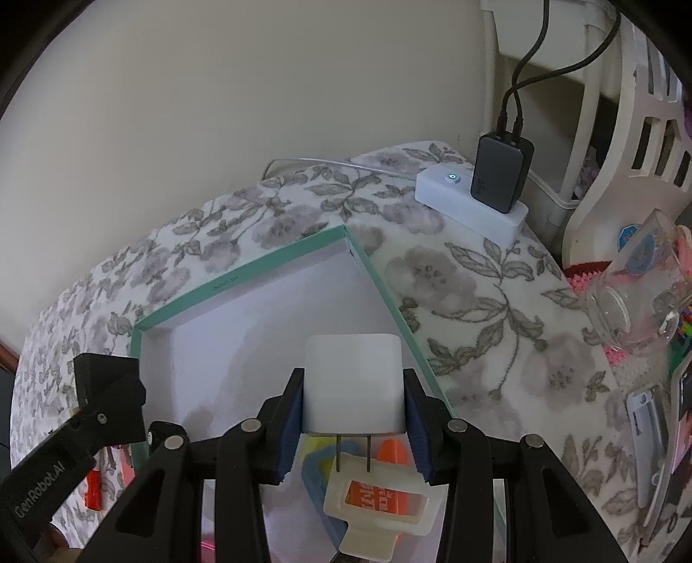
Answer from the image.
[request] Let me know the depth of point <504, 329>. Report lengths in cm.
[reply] Somewhere near 17.6 cm.
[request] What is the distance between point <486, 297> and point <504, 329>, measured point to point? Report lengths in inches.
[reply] 1.2 in or so.
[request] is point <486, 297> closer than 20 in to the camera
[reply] yes
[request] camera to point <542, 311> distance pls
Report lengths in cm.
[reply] 17.7 cm, roughly.
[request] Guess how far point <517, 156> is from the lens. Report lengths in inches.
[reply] Close to 5.9 in.
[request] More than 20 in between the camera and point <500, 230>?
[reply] no
